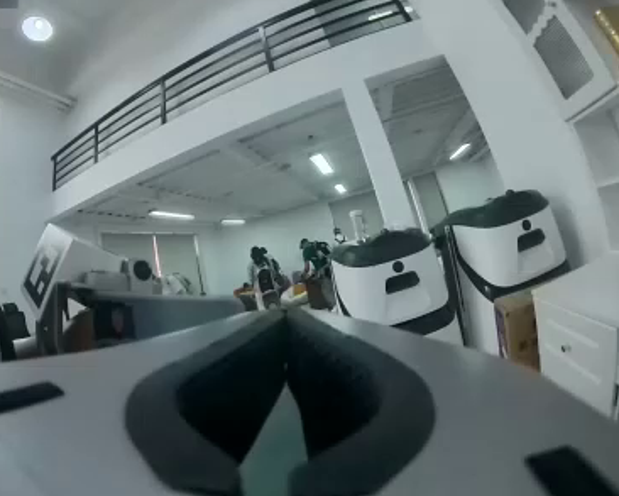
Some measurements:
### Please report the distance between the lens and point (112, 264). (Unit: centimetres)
~18.0 centimetres

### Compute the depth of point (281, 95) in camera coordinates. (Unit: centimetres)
~210.4 centimetres

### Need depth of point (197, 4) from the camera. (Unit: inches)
~96.0 inches

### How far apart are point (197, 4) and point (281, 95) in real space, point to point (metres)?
~2.518 metres

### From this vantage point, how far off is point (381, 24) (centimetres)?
~203.8 centimetres

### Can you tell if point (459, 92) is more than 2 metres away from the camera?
yes

